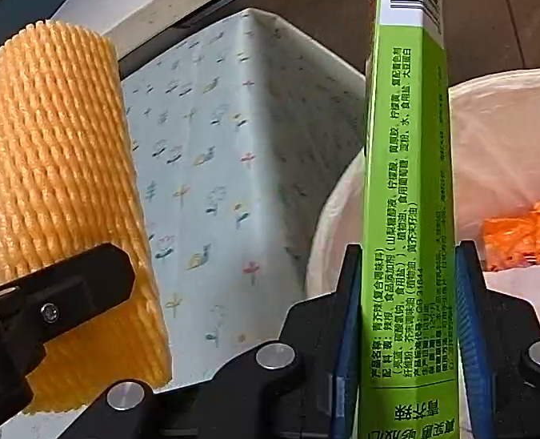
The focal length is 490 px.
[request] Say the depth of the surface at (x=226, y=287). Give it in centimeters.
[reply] 30.4
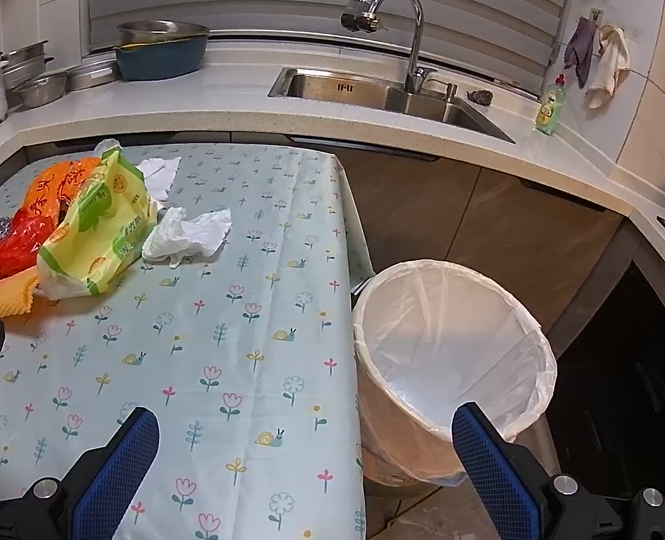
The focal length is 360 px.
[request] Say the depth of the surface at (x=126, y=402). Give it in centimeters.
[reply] 24.0
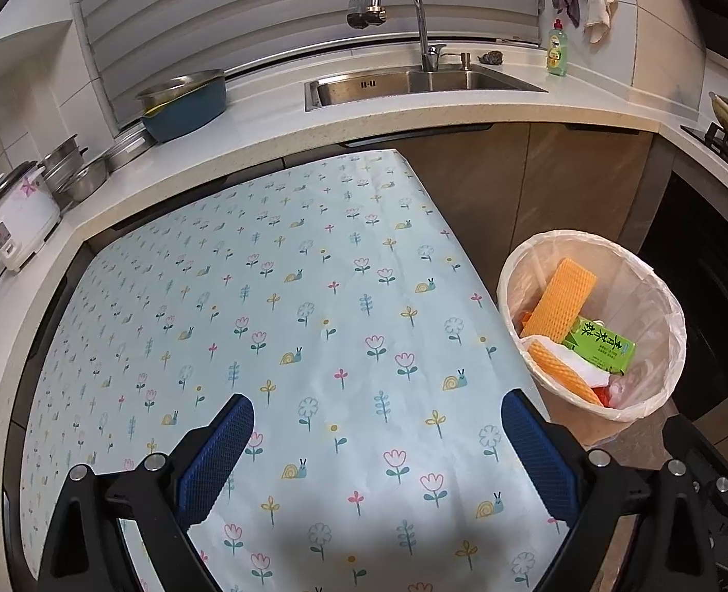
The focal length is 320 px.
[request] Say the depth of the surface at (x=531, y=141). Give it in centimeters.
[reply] 56.0
